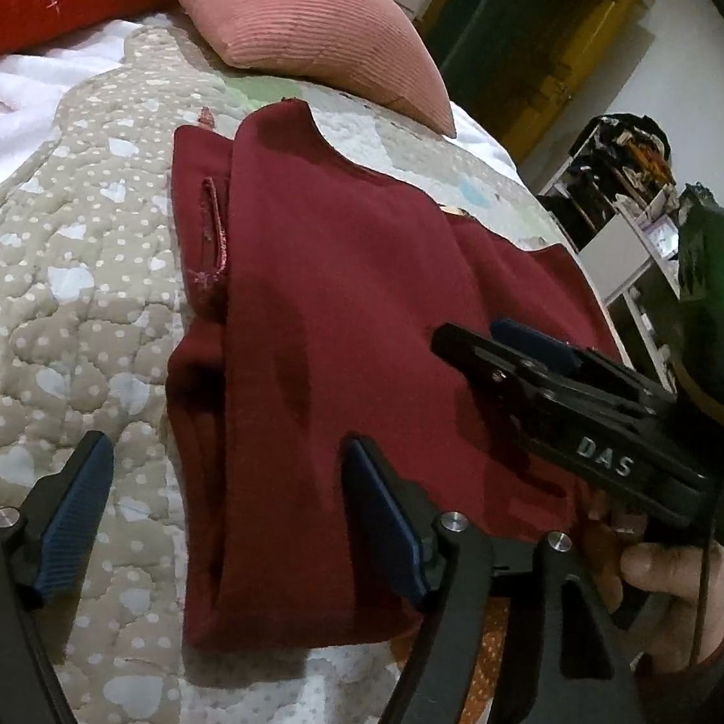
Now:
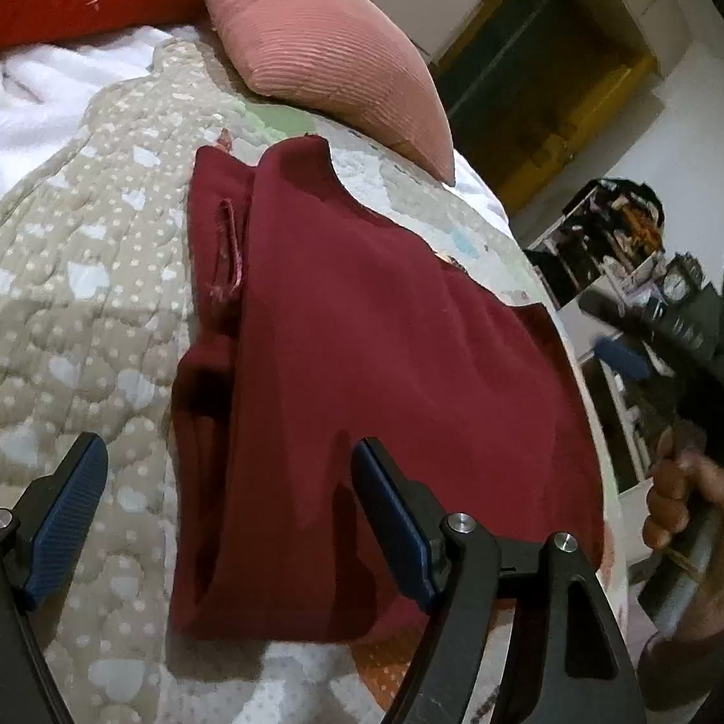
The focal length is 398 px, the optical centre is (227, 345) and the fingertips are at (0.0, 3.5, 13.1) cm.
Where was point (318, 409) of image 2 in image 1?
[326, 391]
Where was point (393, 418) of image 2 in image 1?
[404, 392]
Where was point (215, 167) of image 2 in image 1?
[196, 147]
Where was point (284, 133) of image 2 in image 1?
[267, 102]
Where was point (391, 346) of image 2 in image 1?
[405, 310]
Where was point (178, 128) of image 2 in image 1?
[155, 114]
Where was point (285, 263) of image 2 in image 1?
[276, 235]
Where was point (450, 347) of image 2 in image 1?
[466, 304]
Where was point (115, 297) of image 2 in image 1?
[101, 296]
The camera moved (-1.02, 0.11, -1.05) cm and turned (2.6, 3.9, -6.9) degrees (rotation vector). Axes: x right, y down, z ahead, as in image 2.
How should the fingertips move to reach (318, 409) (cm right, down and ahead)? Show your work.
Match in image 1: (326, 391)
Lens distortion: small
With the camera's turn undone = (326, 391) rotated by (-2.6, -3.9, 6.9) degrees = (291, 418)
Parallax in x = 291 - 318 = -27 px
Pixels from centre = 291 - 227 = 64 px
Depth = (focal length * move right - pixels from centre * move ahead) / parallax = (398 * (-1.02) - 64 * (-1.05)) / (-27) = (-405.96 - (-67.2)) / (-27) = -338.76 / (-27) = 12.5 cm
Right of the camera = (x - centre x) * depth / focal length = (318 - 227) * 12.5 / 398 = 2.9 cm
Down from the camera = (y - centre y) * depth / focal length = (409 - 345) * 12.5 / 398 = 2.0 cm
Offset = (right, down, depth) - fingertips = (2.9, 2.0, 12.5) - (0.0, 3.5, 13.1) = (2.9, -1.5, -0.6) cm
Would the fingertips close on that exact spot? maybe
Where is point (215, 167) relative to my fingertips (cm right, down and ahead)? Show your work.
Match in image 1: (196, 147)
Lens distortion: significant, but it mostly cancels in the depth
With the camera's turn undone = (196, 147) rotated by (-2.6, -3.9, 6.9) degrees = (192, 164)
Parallax in x = 192 - 215 = -23 px
Pixels from centre = 192 - 227 = -35 px
Depth = (focal length * move right - pixels from centre * move ahead) / parallax = (398 * (-1.02) - (-35) * (-1.05)) / (-23) = (-405.96 - 36.75) / (-23) = -442.71 / (-23) = 19.2 cm
Right of the camera ≈ -0.6 cm
Down from the camera ≈ -9.3 cm
Offset = (right, down, depth) - fingertips = (-0.6, -9.3, 19.2) - (0.0, 3.5, 13.1) = (-0.6, -12.8, 6.1) cm
Would the fingertips close on that exact spot? no
